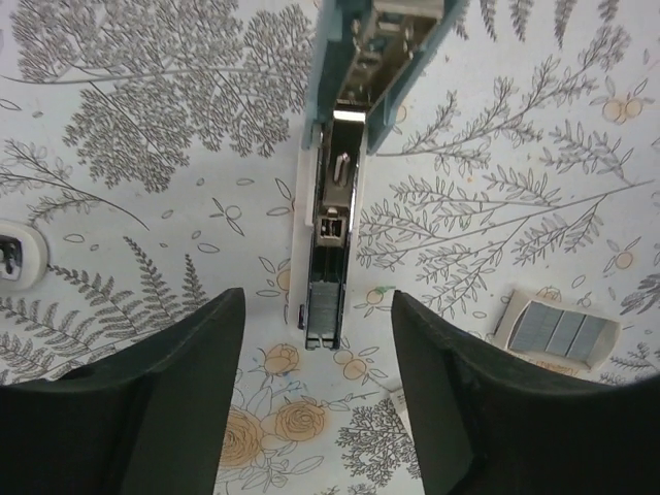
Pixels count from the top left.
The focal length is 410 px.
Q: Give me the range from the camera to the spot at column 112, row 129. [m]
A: 0.170 m
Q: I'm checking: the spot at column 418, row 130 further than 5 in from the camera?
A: yes
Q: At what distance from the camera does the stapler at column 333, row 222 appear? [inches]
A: 6.3 in
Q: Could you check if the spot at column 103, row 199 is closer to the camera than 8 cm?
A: no
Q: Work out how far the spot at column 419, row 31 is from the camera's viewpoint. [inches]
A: 3.1 in
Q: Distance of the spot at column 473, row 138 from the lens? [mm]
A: 184 mm
